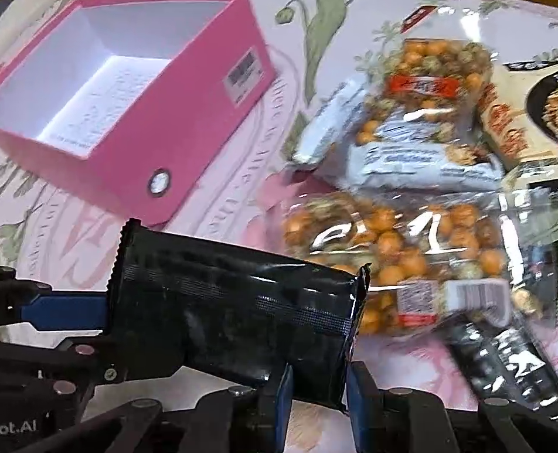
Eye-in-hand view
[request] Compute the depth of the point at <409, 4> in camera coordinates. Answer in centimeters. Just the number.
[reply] 45.5
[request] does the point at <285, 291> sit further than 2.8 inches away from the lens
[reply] Yes
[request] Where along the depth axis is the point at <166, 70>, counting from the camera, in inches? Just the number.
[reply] 12.2
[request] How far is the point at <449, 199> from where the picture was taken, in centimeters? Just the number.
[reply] 25.7
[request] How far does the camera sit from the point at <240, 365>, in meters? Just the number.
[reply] 0.159
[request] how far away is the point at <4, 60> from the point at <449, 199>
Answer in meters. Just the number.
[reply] 0.881
